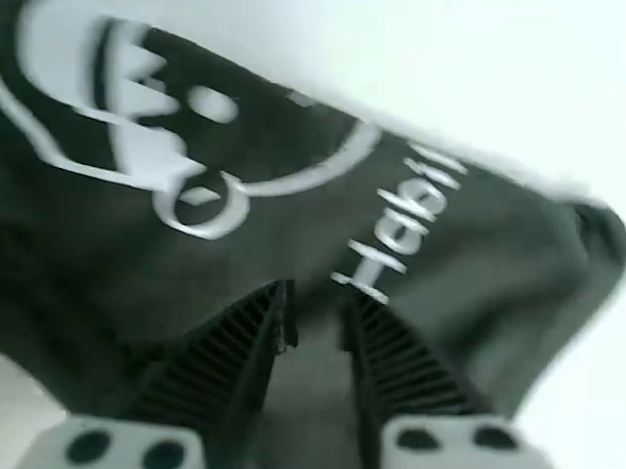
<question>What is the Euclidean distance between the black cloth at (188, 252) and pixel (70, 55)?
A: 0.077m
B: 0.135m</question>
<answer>A</answer>
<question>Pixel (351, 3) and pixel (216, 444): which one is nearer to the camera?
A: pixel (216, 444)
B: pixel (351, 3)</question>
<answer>A</answer>
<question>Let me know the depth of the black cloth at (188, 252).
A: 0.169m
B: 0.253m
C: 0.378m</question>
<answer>A</answer>
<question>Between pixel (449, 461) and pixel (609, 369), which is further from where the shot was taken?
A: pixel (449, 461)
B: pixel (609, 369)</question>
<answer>B</answer>
